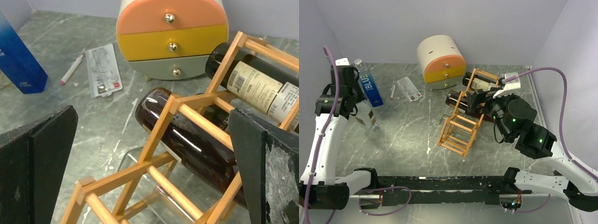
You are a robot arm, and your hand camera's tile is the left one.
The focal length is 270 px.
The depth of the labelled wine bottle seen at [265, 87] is 0.41 metres.
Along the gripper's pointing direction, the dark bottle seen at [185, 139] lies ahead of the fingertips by 0.10 metres.
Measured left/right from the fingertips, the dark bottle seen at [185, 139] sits 0.04 metres to the right.
